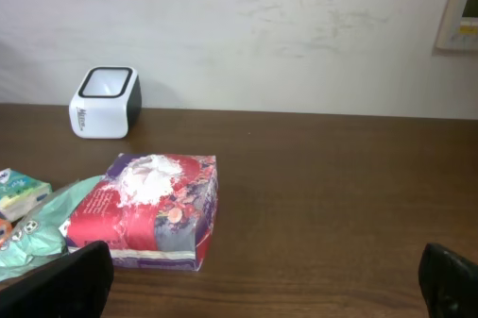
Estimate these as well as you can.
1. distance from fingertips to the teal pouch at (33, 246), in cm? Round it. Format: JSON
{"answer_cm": 27}
